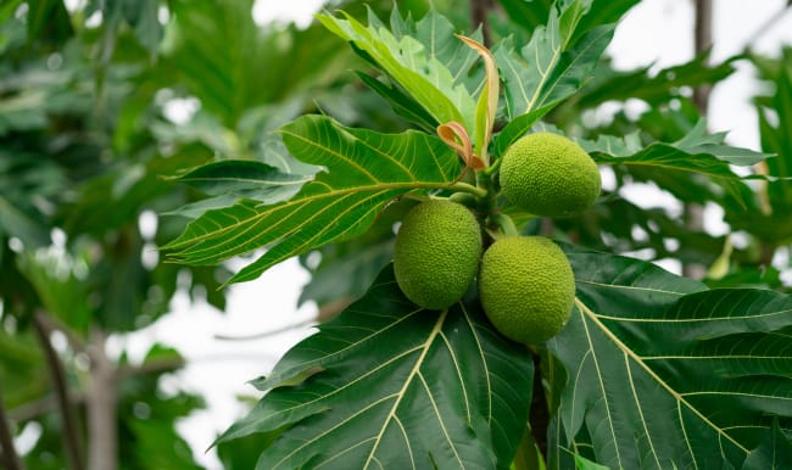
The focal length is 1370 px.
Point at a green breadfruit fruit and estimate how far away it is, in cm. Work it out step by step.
Pixel: (436, 253)
Edge pixels: (425, 307), (447, 201)
Size in the image = √((447 - 425)² + (307 - 201)²) = 108 px
Actual size ≈ 13.5 cm
Depth = focal length × actual size / size in the image = 1370 × 13.5 / 108 = 171.2 cm
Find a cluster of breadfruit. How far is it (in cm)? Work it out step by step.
Pixel: (508, 259)
Edge pixels: (428, 308), (591, 160)
Size in the image = √((591 - 428)² + (308 - 160)²) = 220 px
Actual size ≈ 27.4 cm
Depth = focal length × actual size / size in the image = 1370 × 27.4 / 220 = 170.6 cm
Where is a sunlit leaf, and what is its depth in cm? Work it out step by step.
Pixel: (323, 196)
Edge pixels: (177, 259), (440, 140)
Size in the image = √((440 - 177)² + (259 - 140)²) = 289 px
Actual size ≈ 35.6 cm
Depth = focal length × actual size / size in the image = 1370 × 35.6 / 289 = 168.8 cm
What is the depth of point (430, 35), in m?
1.999
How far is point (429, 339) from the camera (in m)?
1.771
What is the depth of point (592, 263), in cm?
185.1
